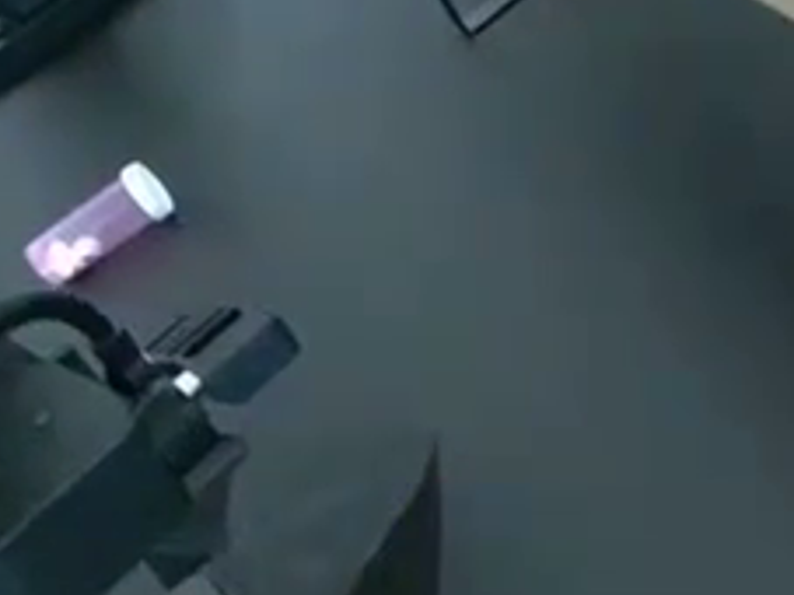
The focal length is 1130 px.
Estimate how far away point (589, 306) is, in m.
0.39
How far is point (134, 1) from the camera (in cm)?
64.1
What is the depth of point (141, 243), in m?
0.50
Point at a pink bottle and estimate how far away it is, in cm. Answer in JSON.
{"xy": [131, 204], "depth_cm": 49.5}
